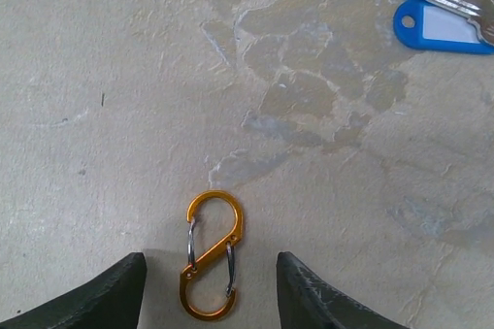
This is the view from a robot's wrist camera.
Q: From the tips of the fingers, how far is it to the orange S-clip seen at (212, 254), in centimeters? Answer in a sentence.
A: The separation between the fingertips and the orange S-clip seen at (212, 254) measures 0.4 cm.
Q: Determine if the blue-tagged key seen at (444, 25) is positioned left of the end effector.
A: No.
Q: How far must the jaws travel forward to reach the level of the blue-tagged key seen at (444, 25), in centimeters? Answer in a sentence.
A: The fingertips would come level with the blue-tagged key seen at (444, 25) after a forward move of 7.4 cm.
